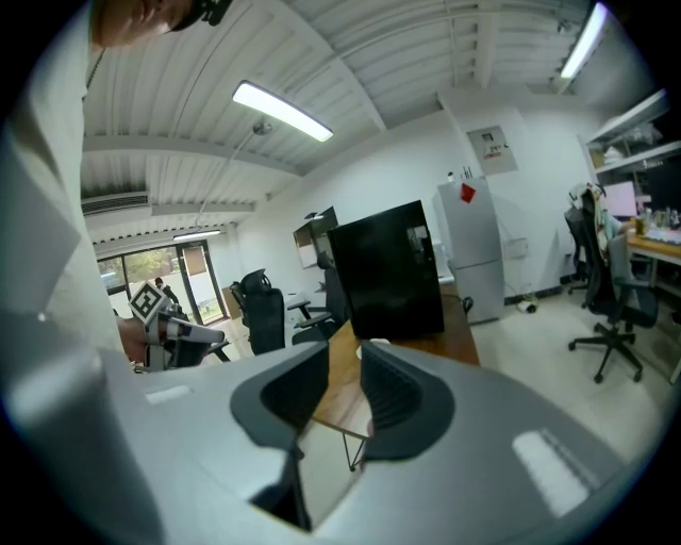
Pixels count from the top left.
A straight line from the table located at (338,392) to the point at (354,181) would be 2.62 meters long.
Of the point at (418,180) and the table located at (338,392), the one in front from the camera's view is the table located at (338,392).
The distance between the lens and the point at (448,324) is 0.56 meters.
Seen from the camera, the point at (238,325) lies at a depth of 3.79 meters.
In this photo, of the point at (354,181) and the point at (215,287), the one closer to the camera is the point at (354,181).
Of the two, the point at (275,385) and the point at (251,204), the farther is the point at (251,204).
